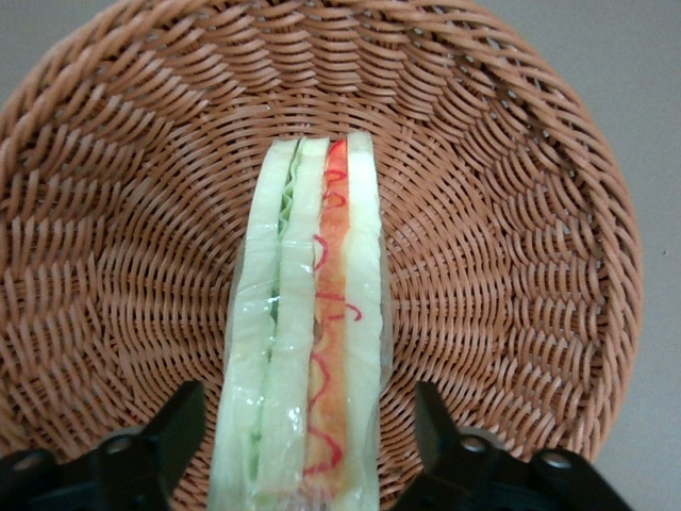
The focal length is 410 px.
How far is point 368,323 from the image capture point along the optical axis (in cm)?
13.1

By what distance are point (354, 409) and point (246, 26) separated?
0.496 ft

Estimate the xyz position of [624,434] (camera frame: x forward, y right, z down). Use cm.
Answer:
(25.6, 17.5, 10.8)

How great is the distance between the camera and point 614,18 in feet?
0.692

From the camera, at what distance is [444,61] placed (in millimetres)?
166

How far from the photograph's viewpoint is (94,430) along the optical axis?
0.690ft

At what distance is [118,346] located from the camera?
0.221 meters

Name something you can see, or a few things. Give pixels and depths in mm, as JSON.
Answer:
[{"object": "basket", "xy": [512, 213], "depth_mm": 203}]

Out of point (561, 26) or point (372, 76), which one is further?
point (561, 26)

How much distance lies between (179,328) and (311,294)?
116mm

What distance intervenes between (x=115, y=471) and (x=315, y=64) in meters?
0.167

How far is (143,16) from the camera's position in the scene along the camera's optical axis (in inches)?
5.95

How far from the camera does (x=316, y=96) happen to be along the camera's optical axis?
0.197m

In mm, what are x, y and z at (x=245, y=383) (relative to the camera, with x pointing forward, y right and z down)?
(122, -29, 36)

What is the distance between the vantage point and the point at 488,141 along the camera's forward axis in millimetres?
187

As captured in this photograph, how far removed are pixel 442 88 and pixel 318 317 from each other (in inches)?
4.63

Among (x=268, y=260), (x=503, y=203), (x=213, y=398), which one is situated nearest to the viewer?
(x=268, y=260)

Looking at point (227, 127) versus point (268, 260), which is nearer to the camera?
point (268, 260)
